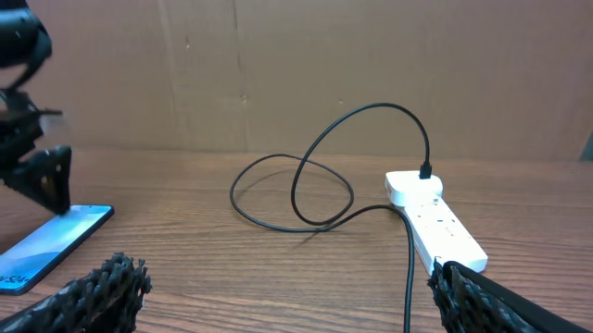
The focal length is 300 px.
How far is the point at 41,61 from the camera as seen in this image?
307 mm

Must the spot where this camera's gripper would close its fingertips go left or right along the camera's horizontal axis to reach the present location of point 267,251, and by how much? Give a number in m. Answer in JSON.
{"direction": "left", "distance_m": 0.033}

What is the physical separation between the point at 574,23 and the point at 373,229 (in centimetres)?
47.8

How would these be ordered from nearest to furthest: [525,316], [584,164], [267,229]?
[525,316]
[267,229]
[584,164]

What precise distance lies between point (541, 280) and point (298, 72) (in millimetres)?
465

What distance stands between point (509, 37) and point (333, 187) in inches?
15.39

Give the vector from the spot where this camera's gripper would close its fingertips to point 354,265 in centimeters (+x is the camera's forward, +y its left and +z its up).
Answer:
(25.1, -7.0, -8.0)

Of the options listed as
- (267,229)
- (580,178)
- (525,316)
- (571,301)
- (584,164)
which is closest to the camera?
(525,316)

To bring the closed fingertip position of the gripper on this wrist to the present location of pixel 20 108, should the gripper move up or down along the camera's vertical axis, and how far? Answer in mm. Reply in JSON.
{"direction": "up", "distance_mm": 94}

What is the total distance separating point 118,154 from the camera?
0.671m

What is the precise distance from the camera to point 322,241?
38.4 cm

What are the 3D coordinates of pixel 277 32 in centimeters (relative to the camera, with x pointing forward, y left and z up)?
(54.2, 3.0, 24.0)

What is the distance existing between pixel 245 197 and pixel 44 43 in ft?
1.013

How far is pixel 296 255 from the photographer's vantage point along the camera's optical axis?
14.29 inches

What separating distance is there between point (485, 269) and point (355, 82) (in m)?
0.371

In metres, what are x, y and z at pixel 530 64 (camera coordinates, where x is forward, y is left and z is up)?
(0.517, -0.411, 0.176)

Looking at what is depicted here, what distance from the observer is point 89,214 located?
432 millimetres

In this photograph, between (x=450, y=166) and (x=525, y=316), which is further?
(x=450, y=166)

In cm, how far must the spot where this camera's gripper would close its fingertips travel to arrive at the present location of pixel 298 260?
27.3

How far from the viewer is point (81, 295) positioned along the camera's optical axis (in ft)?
0.221

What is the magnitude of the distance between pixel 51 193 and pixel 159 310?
0.165 metres

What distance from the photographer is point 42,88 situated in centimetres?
64.6

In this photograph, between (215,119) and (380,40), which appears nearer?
(380,40)

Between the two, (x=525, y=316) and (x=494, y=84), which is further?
(x=494, y=84)

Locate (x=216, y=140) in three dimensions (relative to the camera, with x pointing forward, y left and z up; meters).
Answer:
(0.651, 0.168, 0.054)

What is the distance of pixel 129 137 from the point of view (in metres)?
0.673

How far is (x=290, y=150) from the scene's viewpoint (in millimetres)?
641
